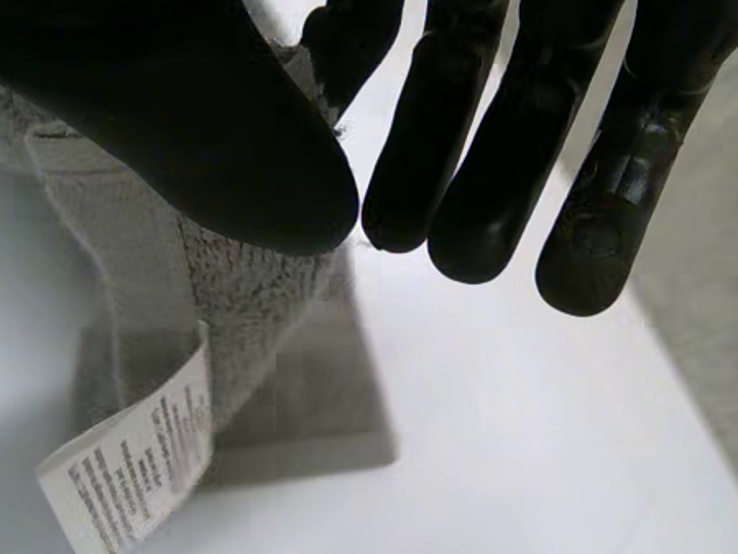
- I'm wondering how far the surface at (244, 505) is from the surface at (257, 497). (in cm)
- Approximately 0.9 centimetres
- I'd like to know how much farther the surface at (656, 252) is than the surface at (244, 505) from where the camera is. (in cm)
- Approximately 33.1 centimetres
- Guess how far the surface at (631, 316) is from the lens. (in cm)
- Approximately 68.8 centimetres
- From the camera, how far is the surface at (538, 314)? (in cm)
- Approximately 57.2 centimetres
- In terms of distance from the camera, by what margin does the surface at (352, 253) exceed the surface at (211, 520)? (in cm)
- Approximately 11.4 centimetres
- Please compute the straight-line distance between the surface at (631, 316) and the surface at (211, 520). (in cm)
- Approximately 51.1 centimetres
